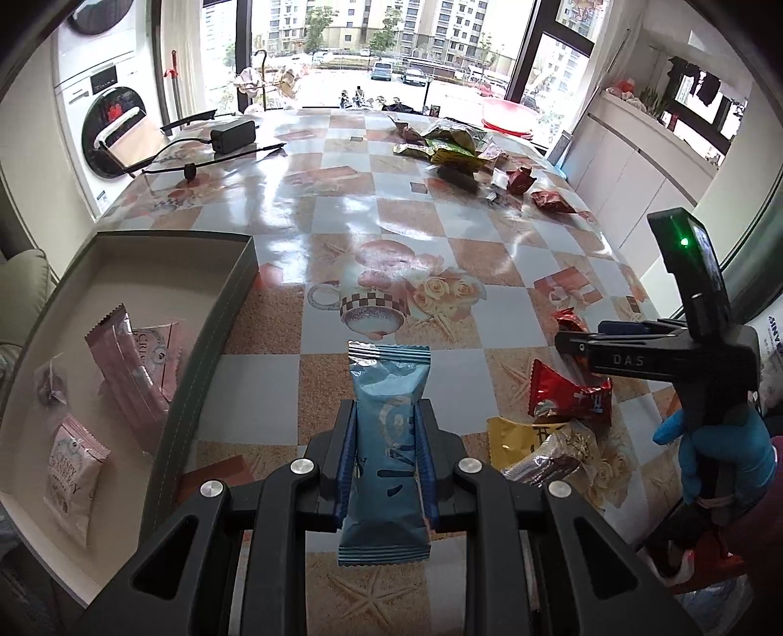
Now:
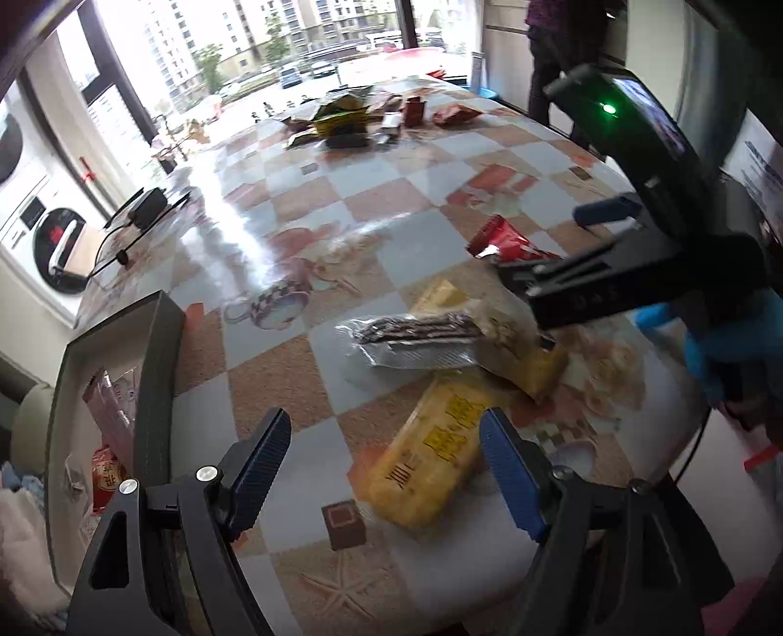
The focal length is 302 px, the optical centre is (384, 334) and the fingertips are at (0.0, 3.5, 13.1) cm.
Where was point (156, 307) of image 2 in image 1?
[242, 252]
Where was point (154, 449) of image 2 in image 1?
[191, 406]
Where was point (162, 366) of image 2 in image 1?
[226, 317]
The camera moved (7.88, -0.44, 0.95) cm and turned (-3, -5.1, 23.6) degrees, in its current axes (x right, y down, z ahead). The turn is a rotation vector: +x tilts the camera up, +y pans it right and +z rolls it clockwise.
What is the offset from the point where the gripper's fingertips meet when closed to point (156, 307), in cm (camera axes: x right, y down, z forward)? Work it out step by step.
Match in image 1: (242, 252)
Lens distortion: too large to triangulate
Depth by eye: about 18.6 cm
Right of the camera: about -17.8 cm
Down from the camera: about -2.1 cm
From the fingertips = (right, down, depth) - fingertips = (-17.8, -2.1, 18.6) - (0.0, 3.5, 13.1) = (-17.8, -5.6, 5.5) cm
Between the fingers? no
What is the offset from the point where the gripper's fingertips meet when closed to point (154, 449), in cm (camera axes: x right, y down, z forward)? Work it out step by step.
Match in image 1: (191, 406)
Lens distortion: too large to triangulate
Depth by eye: about 14.6 cm
Right of the camera: about -15.2 cm
Down from the camera: about 7.6 cm
From the fingertips = (right, down, depth) - fingertips = (-15.2, 7.6, 14.6) - (0.0, 3.5, 13.1) = (-15.2, 4.1, 1.5) cm
Between the fingers? no
